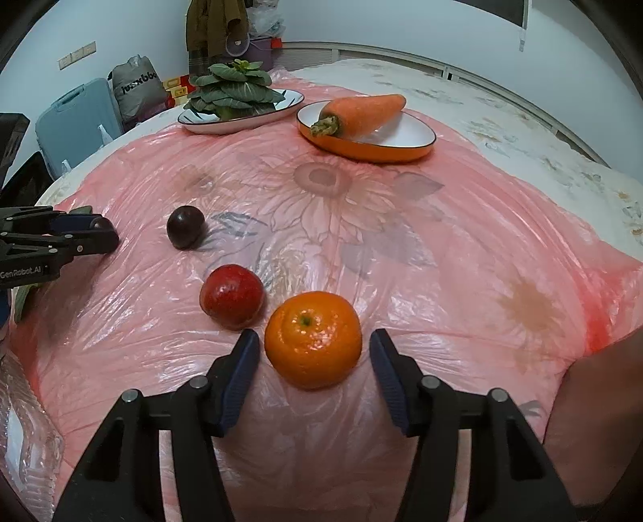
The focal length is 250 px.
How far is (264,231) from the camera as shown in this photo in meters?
0.16

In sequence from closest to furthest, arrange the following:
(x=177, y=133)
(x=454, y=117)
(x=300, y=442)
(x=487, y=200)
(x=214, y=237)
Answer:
1. (x=300, y=442)
2. (x=214, y=237)
3. (x=487, y=200)
4. (x=177, y=133)
5. (x=454, y=117)

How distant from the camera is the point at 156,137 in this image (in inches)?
10.40

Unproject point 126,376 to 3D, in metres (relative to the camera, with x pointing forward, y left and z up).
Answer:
(0.097, 0.103, -0.059)

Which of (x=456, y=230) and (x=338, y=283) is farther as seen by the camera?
(x=456, y=230)

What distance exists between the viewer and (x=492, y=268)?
0.468 ft

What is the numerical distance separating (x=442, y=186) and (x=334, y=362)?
190 mm

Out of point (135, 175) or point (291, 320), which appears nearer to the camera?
point (291, 320)

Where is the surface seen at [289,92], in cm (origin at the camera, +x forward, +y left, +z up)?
(31.2, 3.9, 27.5)

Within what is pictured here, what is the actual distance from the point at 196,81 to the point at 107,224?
0.23 metres

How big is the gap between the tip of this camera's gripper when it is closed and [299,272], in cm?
3.7

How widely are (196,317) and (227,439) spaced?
0.222 feet

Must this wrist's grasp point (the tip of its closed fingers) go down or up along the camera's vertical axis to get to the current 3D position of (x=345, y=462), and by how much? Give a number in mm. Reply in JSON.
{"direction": "down", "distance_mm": 45}

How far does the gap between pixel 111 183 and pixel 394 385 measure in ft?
1.02

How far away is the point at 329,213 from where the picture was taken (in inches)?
6.64

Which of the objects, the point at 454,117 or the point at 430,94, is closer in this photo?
the point at 454,117

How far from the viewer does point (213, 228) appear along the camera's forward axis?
0.16 metres

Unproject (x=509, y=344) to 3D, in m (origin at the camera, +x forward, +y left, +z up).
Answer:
(0.110, -0.118, -0.045)

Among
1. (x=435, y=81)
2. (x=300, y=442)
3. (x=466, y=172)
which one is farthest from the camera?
(x=435, y=81)

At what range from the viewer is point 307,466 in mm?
80

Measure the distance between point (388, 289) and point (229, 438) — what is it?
0.11 meters

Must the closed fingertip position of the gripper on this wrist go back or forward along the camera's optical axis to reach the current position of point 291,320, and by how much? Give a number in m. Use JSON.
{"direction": "back", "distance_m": 0.031}

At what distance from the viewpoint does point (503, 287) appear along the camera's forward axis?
0.437 ft

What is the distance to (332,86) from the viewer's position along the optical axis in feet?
1.17

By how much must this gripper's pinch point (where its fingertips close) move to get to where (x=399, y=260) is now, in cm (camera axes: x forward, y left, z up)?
(1.5, -5.1, 4.2)

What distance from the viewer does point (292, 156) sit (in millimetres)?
216

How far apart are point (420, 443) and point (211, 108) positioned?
0.34 m
